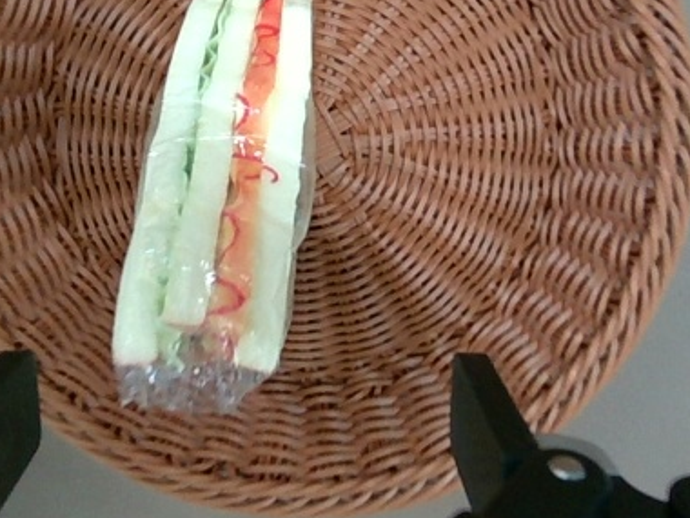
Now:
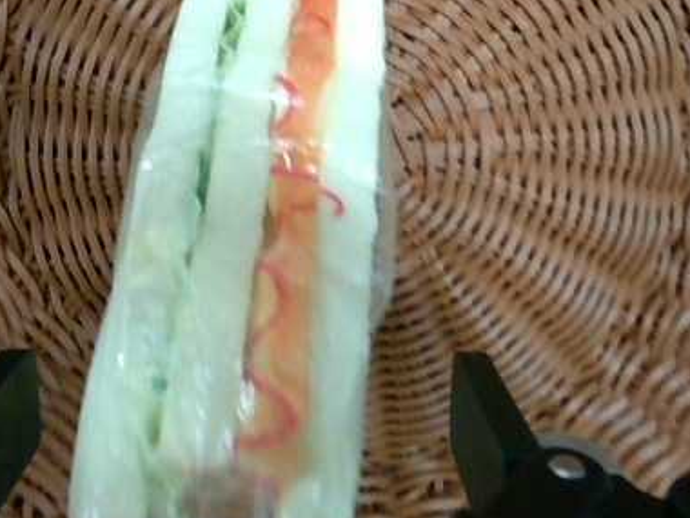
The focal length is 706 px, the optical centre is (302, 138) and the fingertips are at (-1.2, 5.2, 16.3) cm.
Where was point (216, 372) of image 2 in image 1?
[194, 268]
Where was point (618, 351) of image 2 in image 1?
[507, 287]
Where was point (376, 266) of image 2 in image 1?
[298, 213]
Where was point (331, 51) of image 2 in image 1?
[273, 76]
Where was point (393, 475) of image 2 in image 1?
[344, 384]
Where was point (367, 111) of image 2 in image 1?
[297, 116]
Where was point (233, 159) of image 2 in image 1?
[208, 148]
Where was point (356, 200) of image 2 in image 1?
[287, 172]
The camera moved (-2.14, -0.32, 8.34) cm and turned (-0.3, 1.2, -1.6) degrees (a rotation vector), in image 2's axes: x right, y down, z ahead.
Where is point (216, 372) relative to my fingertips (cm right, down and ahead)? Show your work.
Same point in image 1: (194, 268)
Lens distortion: small
Corrected for the turn = (194, 268) rotated by (0.3, -1.2, 1.6) degrees = (175, 261)
Parallax in y = 261 - 372 = -111 px
Pixels from centre = 261 - 138 = 123 px
Depth = (focal length * move down - pixels from centre * move ahead) / parallax = (706 * (-0.32) - 123 * 8.34) / (-111) = (-225.92 - 1025.82) / (-111) = -1251.74 / (-111) = 11.3 cm
Right of the camera = (x - centre x) * depth / focal length = (216 - 302) * 11.3 / 706 = -1.4 cm
Down from the camera = (y - centre y) * depth / focal length = (372 - 138) * 11.3 / 706 = 3.7 cm
From the fingertips = (right, down, depth) - fingertips = (-1.4, 3.7, 11.3) - (-1.2, 5.2, 16.3) = (-0.2, -1.5, -5.0) cm
Between the fingers? no
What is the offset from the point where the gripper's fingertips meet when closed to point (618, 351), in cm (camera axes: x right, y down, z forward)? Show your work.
Same point in image 1: (507, 287)
Lens distortion: small
Corrected for the turn = (507, 287) rotated by (0.3, -1.2, 1.6) degrees = (487, 288)
Parallax in x = 487 - 618 = -131 px
Pixels from centre = 487 - 302 = 185 px
Depth = (focal length * move right - pixels from centre * move ahead) / parallax = (706 * (-2.14) - 185 * 8.34) / (-131) = (-1510.84 - 1542.9) / (-131) = -3053.74 / (-131) = 23.3 cm
Right of the camera = (x - centre x) * depth / focal length = (618 - 302) * 23.3 / 706 = 10.4 cm
Down from the camera = (y - centre y) * depth / focal length = (351 - 138) * 23.3 / 706 = 7.0 cm
From the fingertips = (right, down, depth) - fingertips = (10.4, 7.0, 23.3) - (-1.2, 5.2, 16.3) = (11.6, 1.8, 7.0) cm
Between the fingers? no
